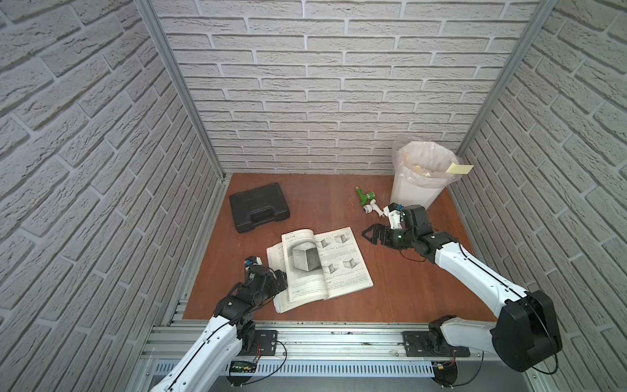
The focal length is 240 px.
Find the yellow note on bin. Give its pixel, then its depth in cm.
(455, 169), 87.8 cm
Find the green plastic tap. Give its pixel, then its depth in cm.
(365, 199), 111.3 cm
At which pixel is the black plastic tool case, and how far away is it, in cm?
(251, 209), 102.1 cm
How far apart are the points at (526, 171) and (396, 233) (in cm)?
48.6
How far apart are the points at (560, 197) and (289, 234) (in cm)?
85.9
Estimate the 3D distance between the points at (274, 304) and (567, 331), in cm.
86.0
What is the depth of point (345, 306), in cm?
83.2
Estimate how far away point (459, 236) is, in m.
1.017
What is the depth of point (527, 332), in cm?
40.7
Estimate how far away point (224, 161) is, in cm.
120.1
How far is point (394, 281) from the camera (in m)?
0.890
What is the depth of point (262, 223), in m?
1.015
